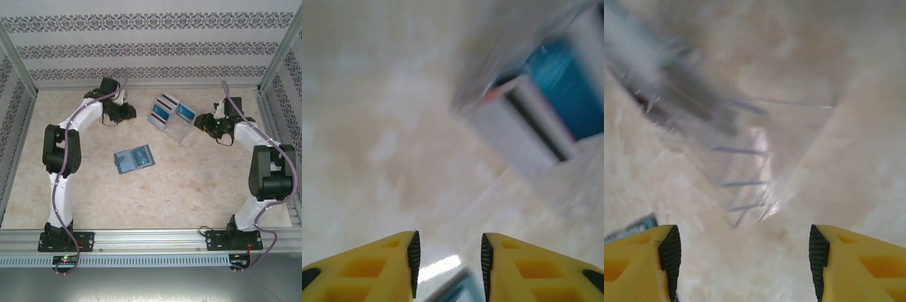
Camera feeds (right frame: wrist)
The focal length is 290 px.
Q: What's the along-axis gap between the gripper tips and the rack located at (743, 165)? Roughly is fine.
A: Estimated 12 centimeters.
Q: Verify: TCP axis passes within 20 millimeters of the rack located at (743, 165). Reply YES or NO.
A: NO.
